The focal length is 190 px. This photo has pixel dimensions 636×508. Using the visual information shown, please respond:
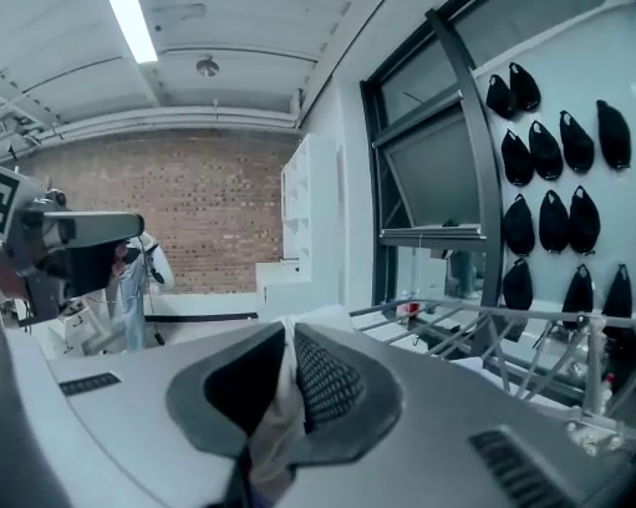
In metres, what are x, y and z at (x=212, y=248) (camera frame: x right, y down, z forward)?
(-1.312, -0.048, 2.132)

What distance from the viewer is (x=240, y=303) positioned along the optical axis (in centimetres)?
232.5

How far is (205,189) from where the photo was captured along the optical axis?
2010 millimetres

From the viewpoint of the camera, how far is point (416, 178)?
1393 mm

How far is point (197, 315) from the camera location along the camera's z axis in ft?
6.895

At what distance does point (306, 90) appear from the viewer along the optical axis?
1.782 meters

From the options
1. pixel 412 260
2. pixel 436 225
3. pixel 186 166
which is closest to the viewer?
pixel 436 225

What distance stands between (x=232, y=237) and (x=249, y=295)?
31.47 inches

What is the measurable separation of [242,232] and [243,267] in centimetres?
45.2

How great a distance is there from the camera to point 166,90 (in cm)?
130.2

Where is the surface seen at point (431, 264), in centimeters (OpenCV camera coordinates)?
(89.5, 9.8, 141.3)

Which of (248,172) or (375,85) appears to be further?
(248,172)

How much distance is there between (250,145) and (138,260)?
1.931 metres

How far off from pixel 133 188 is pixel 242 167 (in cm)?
146.6

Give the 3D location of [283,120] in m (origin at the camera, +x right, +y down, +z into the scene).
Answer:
(-0.390, -1.613, 1.916)

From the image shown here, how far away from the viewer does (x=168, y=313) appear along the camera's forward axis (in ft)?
6.393

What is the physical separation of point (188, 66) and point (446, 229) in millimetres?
2735

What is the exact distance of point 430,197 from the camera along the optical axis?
135.7cm

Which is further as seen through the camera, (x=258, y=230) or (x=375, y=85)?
(x=258, y=230)

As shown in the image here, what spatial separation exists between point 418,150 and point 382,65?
893mm

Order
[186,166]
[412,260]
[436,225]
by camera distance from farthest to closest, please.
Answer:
[186,166] → [412,260] → [436,225]

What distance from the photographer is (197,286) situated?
2.103 m

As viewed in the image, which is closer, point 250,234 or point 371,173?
point 371,173
